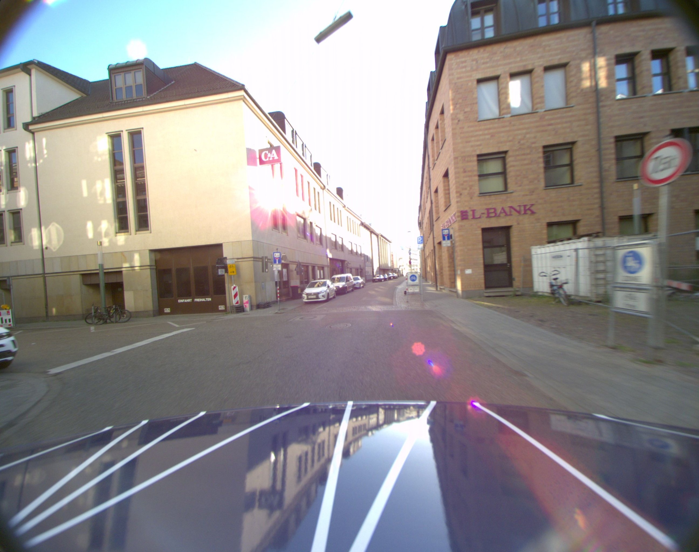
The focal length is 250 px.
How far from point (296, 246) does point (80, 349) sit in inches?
545

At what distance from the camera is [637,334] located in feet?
18.1

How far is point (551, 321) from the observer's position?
7.15 meters

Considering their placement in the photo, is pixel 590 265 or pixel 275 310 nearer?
pixel 590 265

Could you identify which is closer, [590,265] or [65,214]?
[590,265]

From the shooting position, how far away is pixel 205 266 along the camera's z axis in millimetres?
15325

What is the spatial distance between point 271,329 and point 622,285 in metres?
8.62

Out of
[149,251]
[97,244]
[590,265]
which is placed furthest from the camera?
[149,251]

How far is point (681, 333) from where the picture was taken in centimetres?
530

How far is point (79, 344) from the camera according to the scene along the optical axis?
8453mm

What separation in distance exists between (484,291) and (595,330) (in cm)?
647

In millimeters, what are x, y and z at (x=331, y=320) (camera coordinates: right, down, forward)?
(-718, 1578, 9290)

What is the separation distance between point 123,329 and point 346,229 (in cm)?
2982

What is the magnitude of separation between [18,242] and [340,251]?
1050 inches

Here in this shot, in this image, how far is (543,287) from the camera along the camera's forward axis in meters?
11.1

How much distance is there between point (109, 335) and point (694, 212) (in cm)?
2595

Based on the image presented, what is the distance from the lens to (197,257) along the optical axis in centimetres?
1487

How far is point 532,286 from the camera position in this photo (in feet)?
39.6

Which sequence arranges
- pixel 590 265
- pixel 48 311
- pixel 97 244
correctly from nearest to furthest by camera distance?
pixel 590 265 → pixel 97 244 → pixel 48 311

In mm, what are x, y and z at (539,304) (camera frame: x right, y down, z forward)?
(7913, 1092, 10278)

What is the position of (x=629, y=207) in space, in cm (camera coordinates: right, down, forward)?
(1294, -332, 1142)

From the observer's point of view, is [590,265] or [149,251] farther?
[149,251]

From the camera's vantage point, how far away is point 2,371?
5781mm
